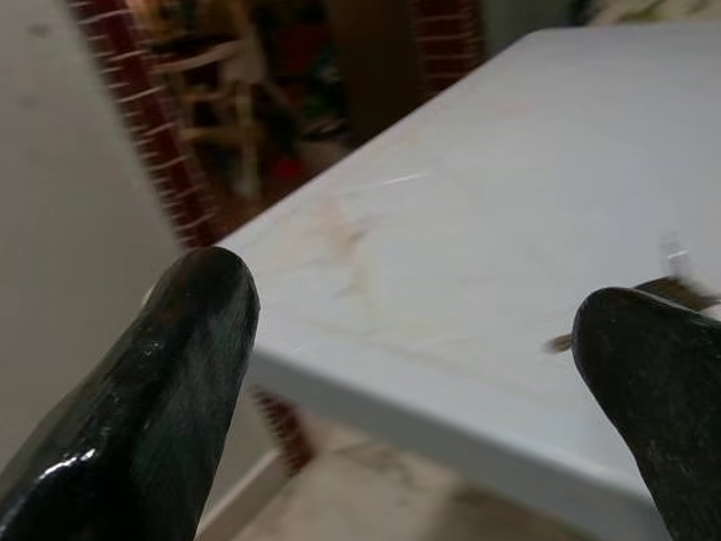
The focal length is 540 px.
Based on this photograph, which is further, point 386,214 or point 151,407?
point 386,214

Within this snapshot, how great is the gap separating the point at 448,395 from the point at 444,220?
175 millimetres

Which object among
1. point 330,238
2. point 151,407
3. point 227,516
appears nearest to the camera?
point 151,407

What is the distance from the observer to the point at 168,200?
0.824 metres

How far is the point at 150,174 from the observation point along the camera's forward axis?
81.4 cm

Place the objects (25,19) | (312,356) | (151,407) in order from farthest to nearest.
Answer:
(25,19)
(312,356)
(151,407)

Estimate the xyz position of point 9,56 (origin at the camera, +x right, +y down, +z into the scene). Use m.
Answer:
(-0.504, -0.309, 0.794)

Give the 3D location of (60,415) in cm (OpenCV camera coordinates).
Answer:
(-3.4, 1.6, 6.3)

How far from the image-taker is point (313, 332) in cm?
32.0

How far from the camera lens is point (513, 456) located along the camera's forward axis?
0.223 meters

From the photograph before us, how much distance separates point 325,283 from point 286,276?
0.034m

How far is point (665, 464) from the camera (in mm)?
76

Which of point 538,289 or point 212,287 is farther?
point 538,289

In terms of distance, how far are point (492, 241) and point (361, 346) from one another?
12.3 centimetres

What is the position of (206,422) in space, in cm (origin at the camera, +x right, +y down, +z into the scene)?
(-2.2, 2.2, 7.8)

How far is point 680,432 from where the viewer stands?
73mm

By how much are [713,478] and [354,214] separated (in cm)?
38.6

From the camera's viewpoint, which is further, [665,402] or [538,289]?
[538,289]

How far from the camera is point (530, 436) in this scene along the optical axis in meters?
0.224

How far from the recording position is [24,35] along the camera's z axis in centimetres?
79.7

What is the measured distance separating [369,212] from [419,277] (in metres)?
0.113

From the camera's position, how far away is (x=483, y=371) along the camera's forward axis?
26.2 cm

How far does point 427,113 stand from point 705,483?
2.195 ft
